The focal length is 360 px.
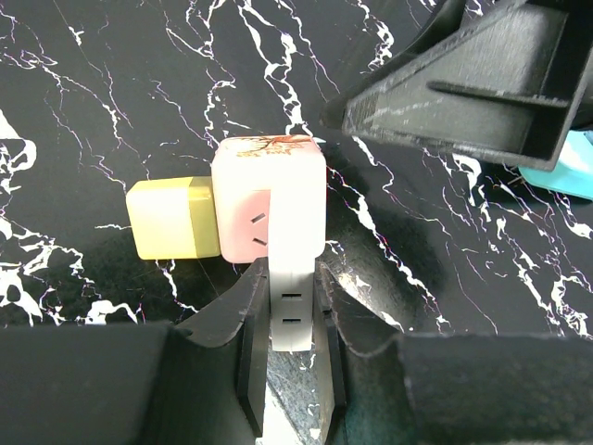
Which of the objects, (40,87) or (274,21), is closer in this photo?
(40,87)

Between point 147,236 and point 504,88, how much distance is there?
0.176 meters

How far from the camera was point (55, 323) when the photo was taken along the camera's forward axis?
0.650ft

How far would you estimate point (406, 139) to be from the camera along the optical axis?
0.470ft

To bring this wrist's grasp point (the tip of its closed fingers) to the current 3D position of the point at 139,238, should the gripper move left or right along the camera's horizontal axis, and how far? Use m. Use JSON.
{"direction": "left", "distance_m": 0.081}

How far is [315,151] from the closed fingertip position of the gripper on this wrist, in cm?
6.7

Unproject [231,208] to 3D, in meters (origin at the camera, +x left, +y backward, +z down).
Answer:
(0.032, -0.174, -0.009)

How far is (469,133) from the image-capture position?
0.473 feet

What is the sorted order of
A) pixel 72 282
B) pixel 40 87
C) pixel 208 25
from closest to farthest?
1. pixel 72 282
2. pixel 40 87
3. pixel 208 25

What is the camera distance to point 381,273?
270 millimetres

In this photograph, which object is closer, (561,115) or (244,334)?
(244,334)

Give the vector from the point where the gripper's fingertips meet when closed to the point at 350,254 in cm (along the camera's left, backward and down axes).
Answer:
(-4.1, -11.8, 0.2)

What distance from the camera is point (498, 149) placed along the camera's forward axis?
0.146 m

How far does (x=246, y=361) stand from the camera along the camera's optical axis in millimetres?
73

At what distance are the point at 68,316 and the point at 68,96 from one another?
0.144 meters

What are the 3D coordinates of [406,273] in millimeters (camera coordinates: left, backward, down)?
(-83, -277, 37)

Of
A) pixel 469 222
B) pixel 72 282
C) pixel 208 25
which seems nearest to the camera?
pixel 72 282

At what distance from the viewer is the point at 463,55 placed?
13.5 centimetres

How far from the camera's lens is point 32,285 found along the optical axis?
20.0cm

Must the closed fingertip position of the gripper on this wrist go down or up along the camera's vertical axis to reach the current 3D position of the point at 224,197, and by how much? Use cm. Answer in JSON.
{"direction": "up", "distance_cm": 3.3}

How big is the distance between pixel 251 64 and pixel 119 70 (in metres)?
0.099

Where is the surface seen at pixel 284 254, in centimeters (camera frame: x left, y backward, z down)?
(0.5, -12.8, 1.0)

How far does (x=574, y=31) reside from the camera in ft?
0.422

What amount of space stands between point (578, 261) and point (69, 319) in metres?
0.419

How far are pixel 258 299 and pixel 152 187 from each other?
11.3 centimetres

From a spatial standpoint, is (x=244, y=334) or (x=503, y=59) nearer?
(x=244, y=334)

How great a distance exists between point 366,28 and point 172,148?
227 mm
